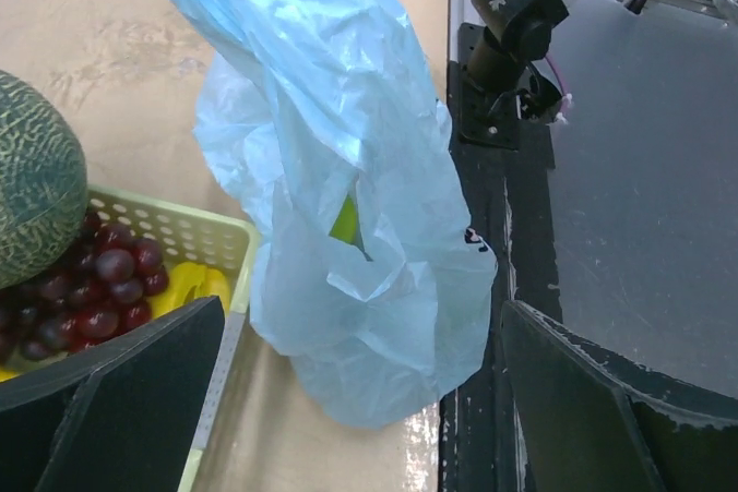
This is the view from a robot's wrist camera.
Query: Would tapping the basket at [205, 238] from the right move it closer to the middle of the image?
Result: no
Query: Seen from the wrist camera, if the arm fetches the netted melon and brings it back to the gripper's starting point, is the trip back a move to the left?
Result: no
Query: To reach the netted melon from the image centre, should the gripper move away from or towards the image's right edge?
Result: away from
